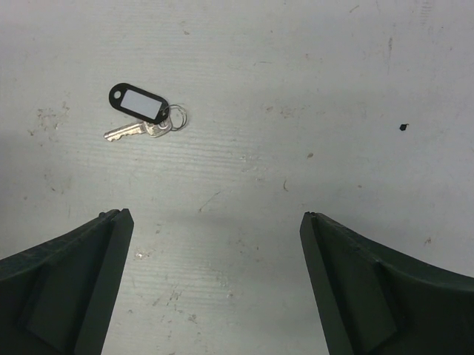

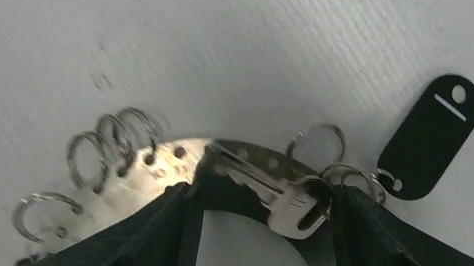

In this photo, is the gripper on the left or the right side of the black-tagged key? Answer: left
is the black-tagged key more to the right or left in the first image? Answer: left
